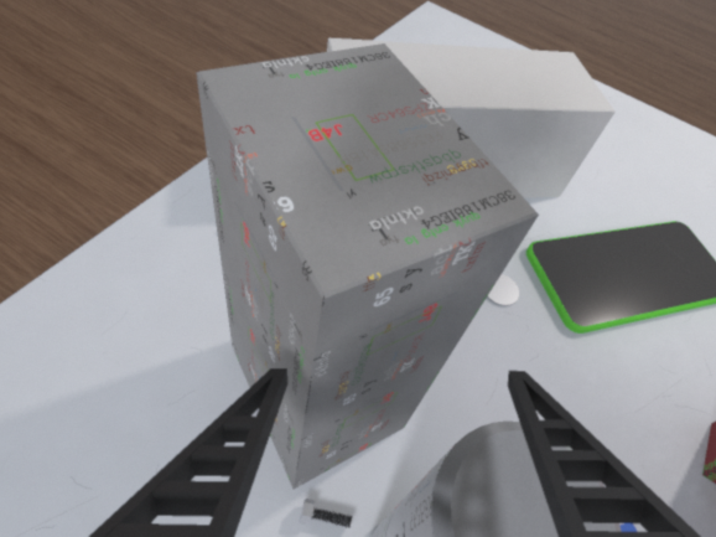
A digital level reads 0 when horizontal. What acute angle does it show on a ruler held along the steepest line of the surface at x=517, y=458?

0°

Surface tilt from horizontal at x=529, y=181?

90°

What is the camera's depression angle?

54°

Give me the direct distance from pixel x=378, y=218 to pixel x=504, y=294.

23.5 centimeters

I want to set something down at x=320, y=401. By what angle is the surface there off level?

90°

